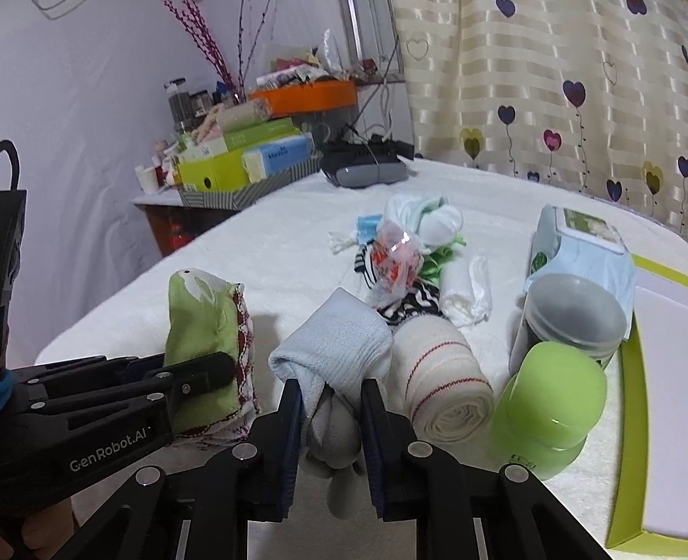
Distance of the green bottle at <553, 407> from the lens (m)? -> 0.104
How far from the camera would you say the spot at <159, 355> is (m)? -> 0.154
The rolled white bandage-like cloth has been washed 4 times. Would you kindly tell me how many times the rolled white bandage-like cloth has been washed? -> 4 times
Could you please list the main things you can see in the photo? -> There are black grippers, folded and rolled cloths, a green-topped container, a grey-topped container, a pile of small items, a cluttered side table and a curtain.
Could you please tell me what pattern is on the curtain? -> Heart-shaped balloons and pale horizontal bands
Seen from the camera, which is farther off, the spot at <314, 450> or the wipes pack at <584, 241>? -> wipes pack at <584, 241>
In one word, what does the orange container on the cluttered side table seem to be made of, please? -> Plastic
